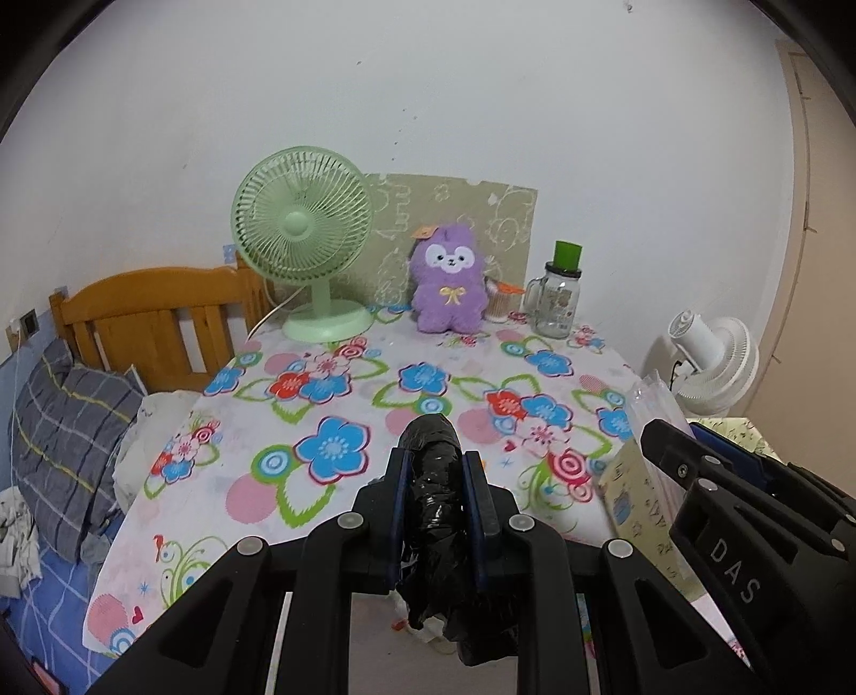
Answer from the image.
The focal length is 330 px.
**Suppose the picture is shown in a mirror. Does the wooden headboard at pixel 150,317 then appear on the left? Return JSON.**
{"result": "no"}

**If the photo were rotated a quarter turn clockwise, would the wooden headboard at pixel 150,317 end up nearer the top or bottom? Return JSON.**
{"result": "top"}

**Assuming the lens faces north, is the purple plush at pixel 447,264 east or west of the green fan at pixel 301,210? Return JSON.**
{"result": "east"}

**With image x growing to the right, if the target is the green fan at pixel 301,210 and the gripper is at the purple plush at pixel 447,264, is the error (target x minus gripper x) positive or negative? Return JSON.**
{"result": "negative"}

